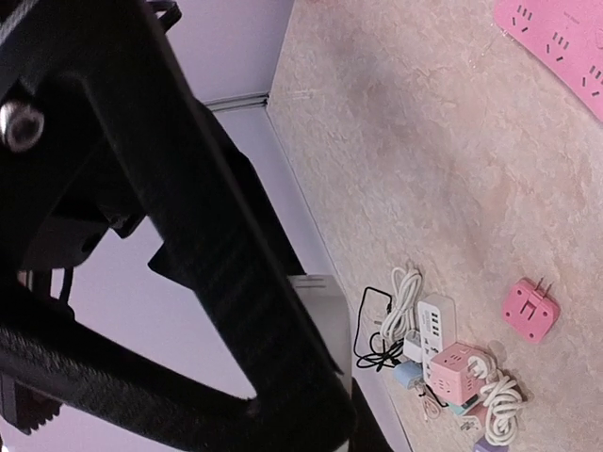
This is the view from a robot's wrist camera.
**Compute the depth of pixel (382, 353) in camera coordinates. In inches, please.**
It's roughly 23.4 in from the lens.

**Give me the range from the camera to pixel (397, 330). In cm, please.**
I'd estimate 54.9 cm.

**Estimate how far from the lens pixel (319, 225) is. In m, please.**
That's 0.788 m.

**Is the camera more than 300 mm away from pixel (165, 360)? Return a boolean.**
True

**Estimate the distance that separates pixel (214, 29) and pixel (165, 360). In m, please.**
My estimate is 0.761 m.

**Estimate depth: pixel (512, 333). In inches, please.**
It's about 13.5 in away.

